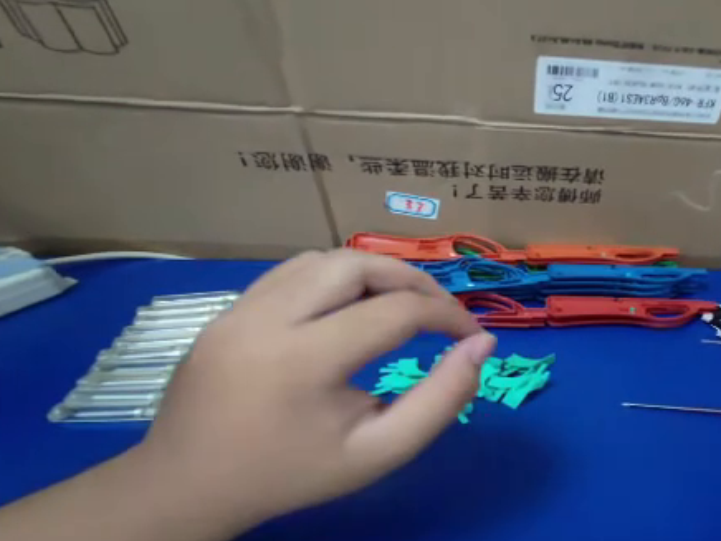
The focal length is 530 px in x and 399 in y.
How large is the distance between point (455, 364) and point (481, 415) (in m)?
0.16

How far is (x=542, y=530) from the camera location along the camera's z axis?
0.25m

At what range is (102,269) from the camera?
0.57m

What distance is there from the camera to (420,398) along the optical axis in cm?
18.6

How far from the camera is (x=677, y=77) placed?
0.35m

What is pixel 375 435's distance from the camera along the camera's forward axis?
17.9cm

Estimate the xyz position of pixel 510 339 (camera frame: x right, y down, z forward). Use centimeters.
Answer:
(10.9, 6.9, 39.8)

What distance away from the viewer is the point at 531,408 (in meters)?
0.33

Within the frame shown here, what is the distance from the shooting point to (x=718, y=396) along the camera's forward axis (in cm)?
30.2

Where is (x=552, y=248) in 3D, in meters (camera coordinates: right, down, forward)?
(0.170, -0.030, 0.475)

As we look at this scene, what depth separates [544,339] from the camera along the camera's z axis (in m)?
0.39

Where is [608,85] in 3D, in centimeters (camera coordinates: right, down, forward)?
(17.2, -17.8, 37.0)

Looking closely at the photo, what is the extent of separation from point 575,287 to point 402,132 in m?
0.21

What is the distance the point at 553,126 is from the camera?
1.329 feet
